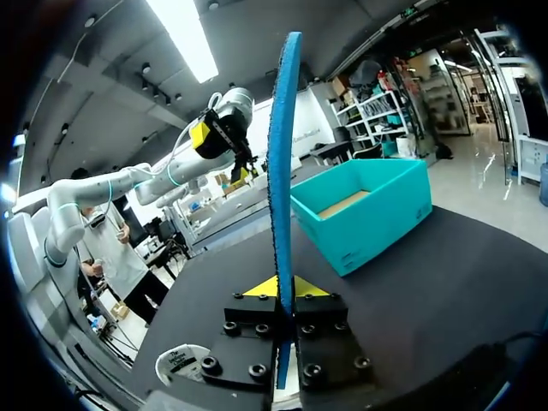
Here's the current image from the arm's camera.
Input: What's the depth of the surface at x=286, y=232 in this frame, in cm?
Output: 8.0
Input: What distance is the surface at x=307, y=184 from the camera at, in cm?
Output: 64.2
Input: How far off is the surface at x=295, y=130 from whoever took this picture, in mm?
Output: 4567
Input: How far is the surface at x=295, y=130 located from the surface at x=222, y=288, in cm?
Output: 476.1
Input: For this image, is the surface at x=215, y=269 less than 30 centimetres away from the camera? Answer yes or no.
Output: No.
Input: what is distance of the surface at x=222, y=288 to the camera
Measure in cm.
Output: 48.9
